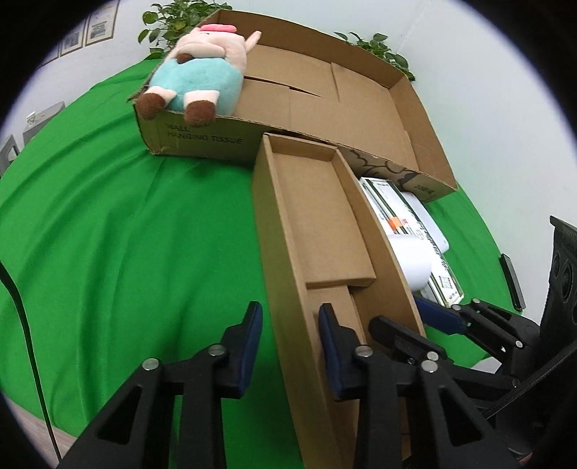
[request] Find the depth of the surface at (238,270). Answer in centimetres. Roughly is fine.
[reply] 16 cm, roughly.
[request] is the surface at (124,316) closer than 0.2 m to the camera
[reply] Yes
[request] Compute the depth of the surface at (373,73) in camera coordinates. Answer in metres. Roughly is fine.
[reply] I'd estimate 0.38 m.
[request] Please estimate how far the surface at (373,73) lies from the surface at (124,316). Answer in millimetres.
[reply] Roughly 617 mm in a straight line.
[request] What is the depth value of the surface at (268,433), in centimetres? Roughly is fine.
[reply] The surface at (268,433) sits about 11 cm away.
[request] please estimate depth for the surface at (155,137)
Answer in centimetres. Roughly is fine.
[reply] I'd estimate 16 cm.
